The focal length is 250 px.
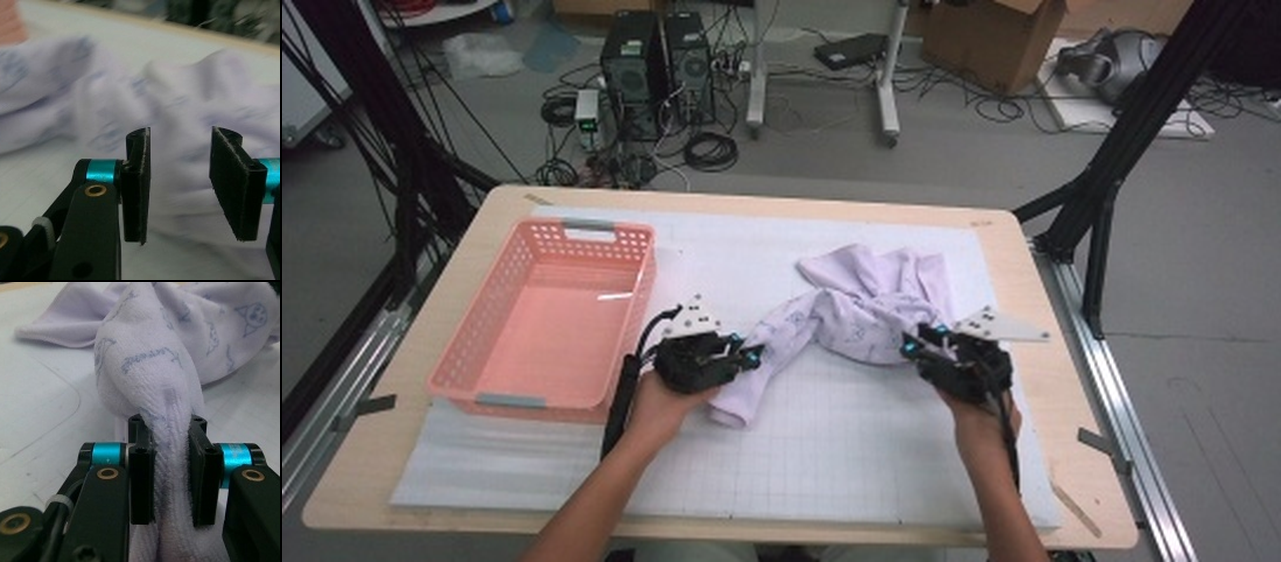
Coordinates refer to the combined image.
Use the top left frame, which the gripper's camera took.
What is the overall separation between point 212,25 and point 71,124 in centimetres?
174.9

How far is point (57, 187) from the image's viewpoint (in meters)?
0.212

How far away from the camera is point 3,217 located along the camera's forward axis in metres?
0.196

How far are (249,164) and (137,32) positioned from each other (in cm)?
39.2

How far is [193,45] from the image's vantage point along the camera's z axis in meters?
0.370

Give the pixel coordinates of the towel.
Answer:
[25, 99]

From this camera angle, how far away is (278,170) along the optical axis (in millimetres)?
74

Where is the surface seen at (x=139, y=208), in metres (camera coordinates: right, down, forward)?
(0.000, 0.020, 0.074)

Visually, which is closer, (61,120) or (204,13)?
(61,120)

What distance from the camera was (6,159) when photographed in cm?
23.7

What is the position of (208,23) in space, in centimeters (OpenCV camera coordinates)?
(46.7, -79.2, 170.0)

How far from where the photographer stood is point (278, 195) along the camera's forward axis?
0.217 ft

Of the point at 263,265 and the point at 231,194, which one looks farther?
the point at 263,265

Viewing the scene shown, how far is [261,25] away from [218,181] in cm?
204.4

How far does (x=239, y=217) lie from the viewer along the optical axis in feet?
0.244

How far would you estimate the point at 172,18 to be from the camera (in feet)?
5.621

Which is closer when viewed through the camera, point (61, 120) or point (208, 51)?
point (61, 120)
